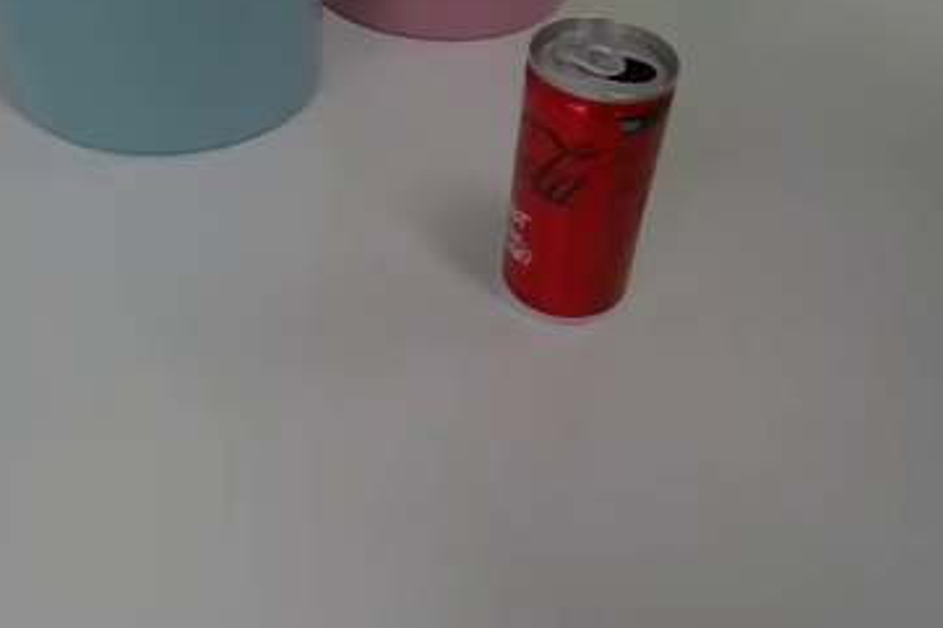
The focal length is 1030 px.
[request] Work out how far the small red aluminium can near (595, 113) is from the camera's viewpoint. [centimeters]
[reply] 33.8 centimeters
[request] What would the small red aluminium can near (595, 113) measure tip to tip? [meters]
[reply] 0.110 meters
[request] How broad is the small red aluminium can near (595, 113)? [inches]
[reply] 1.9 inches
